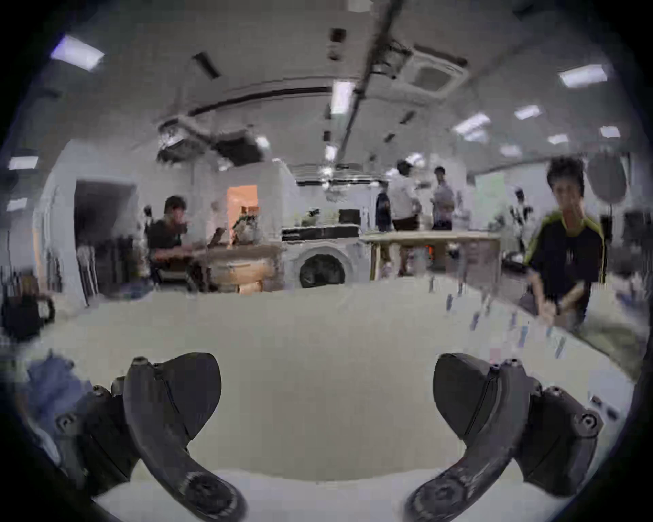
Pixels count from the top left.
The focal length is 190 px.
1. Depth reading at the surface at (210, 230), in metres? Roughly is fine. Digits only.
5.4
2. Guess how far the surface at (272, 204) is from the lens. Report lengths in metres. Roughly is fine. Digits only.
6.0
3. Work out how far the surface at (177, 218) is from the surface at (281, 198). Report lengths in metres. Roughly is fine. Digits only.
4.9
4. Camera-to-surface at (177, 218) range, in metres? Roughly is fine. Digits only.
1.4
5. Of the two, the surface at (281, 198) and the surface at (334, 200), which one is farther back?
surface at (334, 200)
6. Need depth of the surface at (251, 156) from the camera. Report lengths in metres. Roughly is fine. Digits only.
5.2
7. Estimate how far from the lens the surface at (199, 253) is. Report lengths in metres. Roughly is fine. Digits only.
1.4
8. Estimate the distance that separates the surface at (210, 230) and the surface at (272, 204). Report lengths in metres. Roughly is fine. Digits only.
2.2
